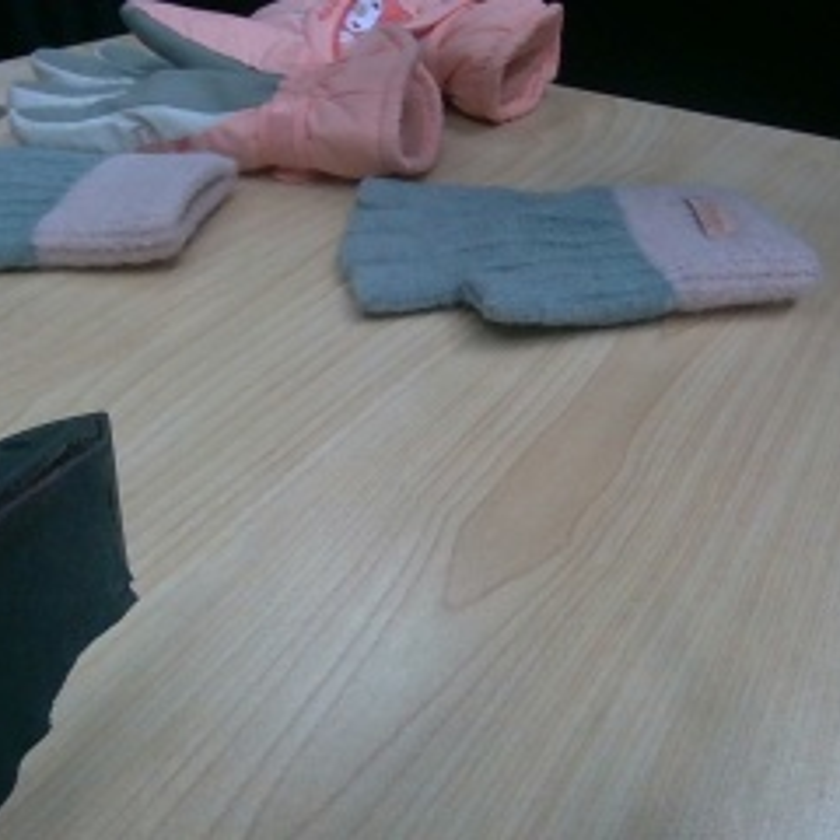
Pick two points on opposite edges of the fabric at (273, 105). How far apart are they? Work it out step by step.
Real span ≈ 20.1 cm
Edge pixels: (12, 105), (439, 105)
Apparent span = 439 - 12 = 427 px
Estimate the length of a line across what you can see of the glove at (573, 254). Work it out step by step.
Real span ≈ 16.1 cm
Edge pixels: (344, 249), (817, 260)
Apparent span = √((817 - 344)² + (260 - 249)²) = 473 px
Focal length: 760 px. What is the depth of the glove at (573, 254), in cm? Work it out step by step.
Distance from the camera = focal length · real span / apparent span = 760 · 16.1 / 473 = 25.9 cm
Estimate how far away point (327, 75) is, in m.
0.325
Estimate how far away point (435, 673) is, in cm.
14.5
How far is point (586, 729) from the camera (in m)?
0.137
